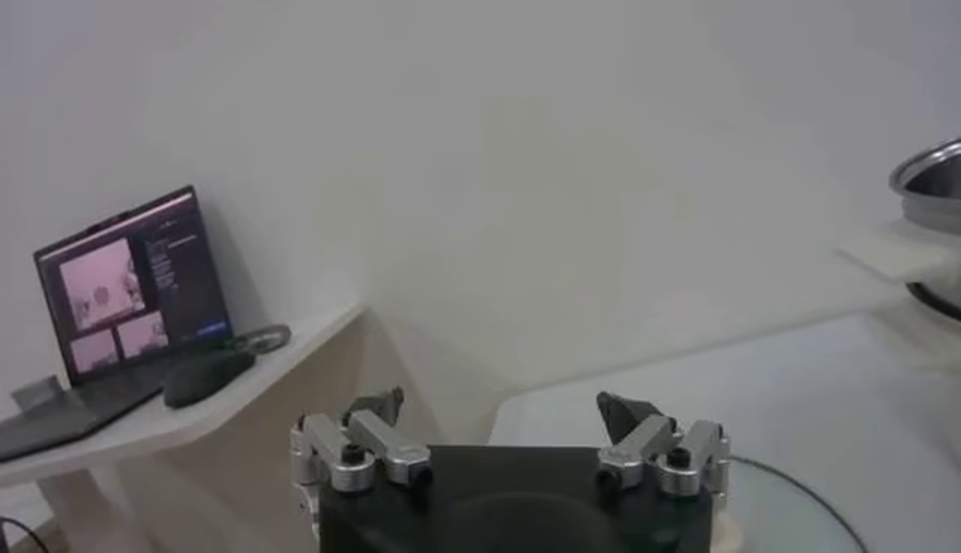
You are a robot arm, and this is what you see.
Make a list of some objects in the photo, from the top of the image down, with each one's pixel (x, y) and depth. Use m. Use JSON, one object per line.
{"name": "metal pot", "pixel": [928, 184], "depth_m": 0.348}
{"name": "black laptop", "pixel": [135, 296], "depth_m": 0.801}
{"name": "black computer mouse", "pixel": [198, 377], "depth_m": 0.516}

